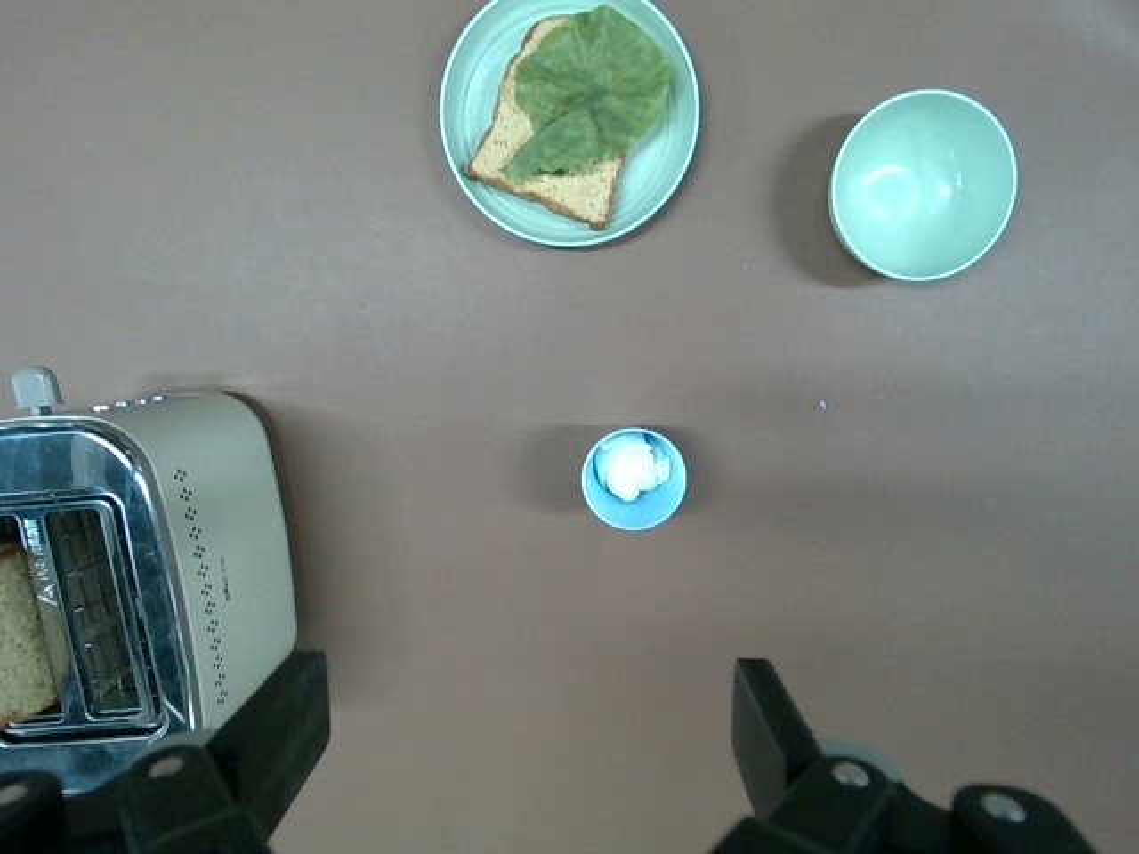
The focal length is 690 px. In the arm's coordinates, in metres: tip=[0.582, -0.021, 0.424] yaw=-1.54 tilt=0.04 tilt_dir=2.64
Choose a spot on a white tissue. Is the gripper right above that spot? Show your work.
White tissue: pixel (630, 463)
Going straight down, the gripper lands at: (572, 447)
Gap right in the image ≈ 0.047 m
Gap up in the image ≈ -0.008 m
Image right, in the arm's axes = (cos(yaw), sin(yaw)) = (cos(-1.54), sin(-1.54)) = (0.031, -1.000)
Image up, in the arm's axes = (-sin(yaw), cos(yaw)) = (1.000, 0.031)
Move = gap right × image right + gap up × image up = 0.047 × (0.031, -1.000) + (-0.008) × (1.000, 0.031) = (-0.007, -0.047) m
Goal = tip + move = (0.582, -0.021) + (-0.007, -0.047) = (0.575, -0.068) m
Length of the move = √((-0.007)² + (-0.047)²) = 0.048 m
Lined up (within 0.02 m)? 0.048 ≥ 0.02, so no
